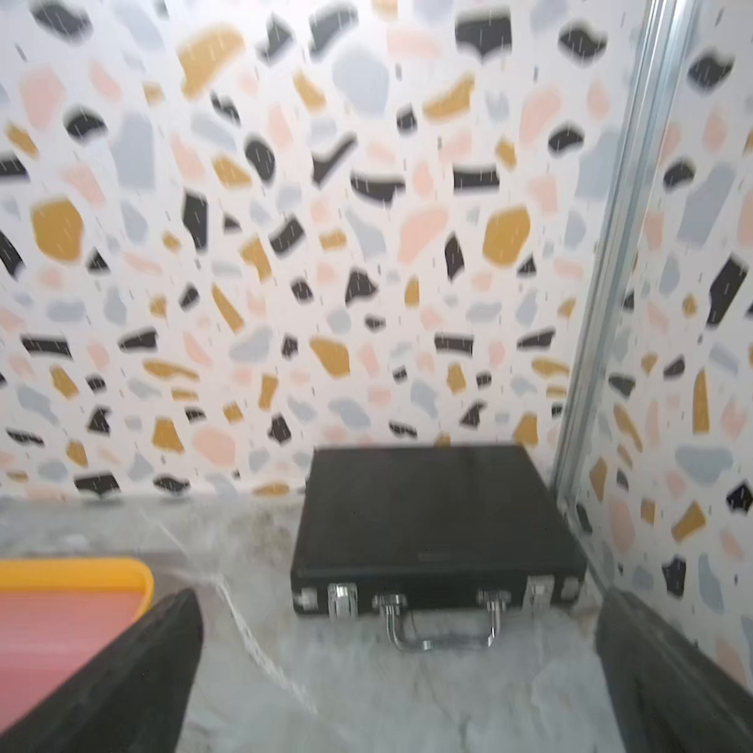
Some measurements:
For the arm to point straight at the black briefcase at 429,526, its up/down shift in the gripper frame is 24.3 cm down.
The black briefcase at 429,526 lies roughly 36.1 cm from the fingertips.
